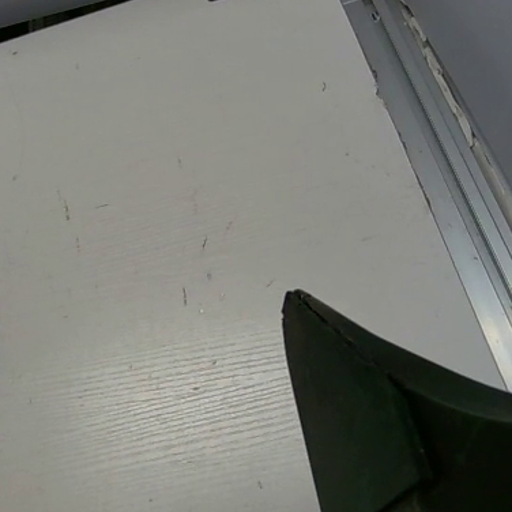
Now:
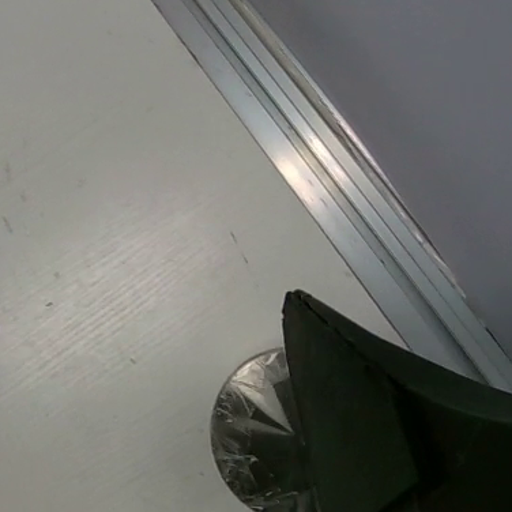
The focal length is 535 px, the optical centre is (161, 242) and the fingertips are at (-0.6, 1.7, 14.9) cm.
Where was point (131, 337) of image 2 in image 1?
[267, 458]
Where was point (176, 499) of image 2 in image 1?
out of view
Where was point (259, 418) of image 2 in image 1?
out of view
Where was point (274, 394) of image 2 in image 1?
out of view
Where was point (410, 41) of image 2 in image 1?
out of view
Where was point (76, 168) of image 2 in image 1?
[271, 267]
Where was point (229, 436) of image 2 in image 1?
out of view
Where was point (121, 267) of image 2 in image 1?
[282, 382]
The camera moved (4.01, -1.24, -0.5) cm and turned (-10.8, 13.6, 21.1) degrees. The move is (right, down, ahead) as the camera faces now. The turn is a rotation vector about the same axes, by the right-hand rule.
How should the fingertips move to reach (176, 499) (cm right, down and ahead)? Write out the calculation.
Same point in image 1: out of view, so can't triangulate
Estimated depth ≈ 35.7 cm
Right of the camera ≈ 1.0 cm
Down from the camera ≈ 17.3 cm
Offset = (right, down, depth) - fingertips = (1.0, 17.3, 35.7) - (-0.6, 1.7, 14.9) = (1.6, 15.6, 20.8) cm
Between the fingers? no
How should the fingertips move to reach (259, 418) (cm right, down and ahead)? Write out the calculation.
Same point in image 1: out of view, so can't triangulate
Estimated depth ≈ 21.3 cm
Right of the camera = (x - centre x) × depth / focal length = (259 - 161) × 21.3 / 535 = 3.9 cm
Down from the camera = (y - centre y) × depth / focal length = (418 - 242) × 21.3 / 535 = 7.0 cm
Offset = (right, down, depth) - fingertips = (3.9, 7.0, 21.3) - (-0.6, 1.7, 14.9) = (4.5, 5.3, 6.4) cm
Between the fingers? no
